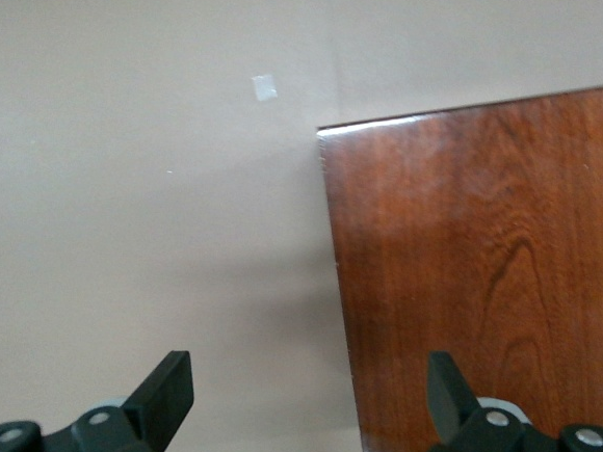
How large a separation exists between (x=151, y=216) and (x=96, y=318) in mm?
172

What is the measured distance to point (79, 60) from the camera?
51.9 centimetres

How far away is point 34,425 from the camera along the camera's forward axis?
0.346 feet

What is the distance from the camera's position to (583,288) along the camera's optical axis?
0.33m

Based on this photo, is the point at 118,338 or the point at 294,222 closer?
the point at 294,222

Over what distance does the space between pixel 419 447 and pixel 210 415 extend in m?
0.34

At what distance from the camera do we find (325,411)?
585mm

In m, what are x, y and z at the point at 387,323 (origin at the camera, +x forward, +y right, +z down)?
(0.343, 0.074, 0.084)

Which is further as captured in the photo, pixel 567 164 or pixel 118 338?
pixel 118 338

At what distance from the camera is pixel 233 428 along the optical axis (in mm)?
595

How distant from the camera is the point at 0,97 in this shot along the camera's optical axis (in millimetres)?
531

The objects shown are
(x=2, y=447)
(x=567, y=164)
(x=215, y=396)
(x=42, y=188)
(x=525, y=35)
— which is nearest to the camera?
(x=2, y=447)

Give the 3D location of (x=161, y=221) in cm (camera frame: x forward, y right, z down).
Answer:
(54.9, -18.8, -0.5)

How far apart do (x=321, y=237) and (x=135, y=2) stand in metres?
0.37

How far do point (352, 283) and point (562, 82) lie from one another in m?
0.40

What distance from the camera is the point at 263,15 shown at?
0.50m

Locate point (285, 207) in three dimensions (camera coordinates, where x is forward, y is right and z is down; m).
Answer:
(0.540, -0.021, -0.025)

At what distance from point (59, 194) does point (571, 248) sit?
0.60 metres

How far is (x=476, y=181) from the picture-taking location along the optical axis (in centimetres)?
32.3

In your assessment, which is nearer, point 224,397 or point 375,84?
point 375,84

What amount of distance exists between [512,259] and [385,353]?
0.14m

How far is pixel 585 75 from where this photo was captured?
500 millimetres

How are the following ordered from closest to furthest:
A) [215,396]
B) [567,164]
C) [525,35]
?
[567,164]
[525,35]
[215,396]
